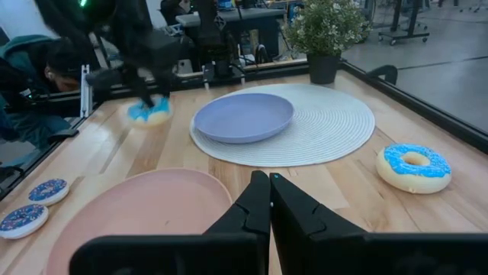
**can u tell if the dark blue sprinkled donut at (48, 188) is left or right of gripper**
It's left for the dark blue sprinkled donut at (48, 188).

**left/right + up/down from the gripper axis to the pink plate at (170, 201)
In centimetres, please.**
To line the gripper up with the pink plate at (170, 201) in its own frame, it should move 10.9 cm left and 13.6 cm down.

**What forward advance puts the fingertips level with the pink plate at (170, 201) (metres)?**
About 0.182 m, forward only.

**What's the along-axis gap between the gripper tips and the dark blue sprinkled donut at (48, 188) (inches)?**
8.7 in forward.

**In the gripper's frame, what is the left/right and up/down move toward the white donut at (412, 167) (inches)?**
To line the gripper up with the white donut at (412, 167) in its own frame, it should move 7.7 in right and 3.2 in down.

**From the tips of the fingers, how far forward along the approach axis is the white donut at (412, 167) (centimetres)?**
Roughly 17.4 cm ahead of the tips.

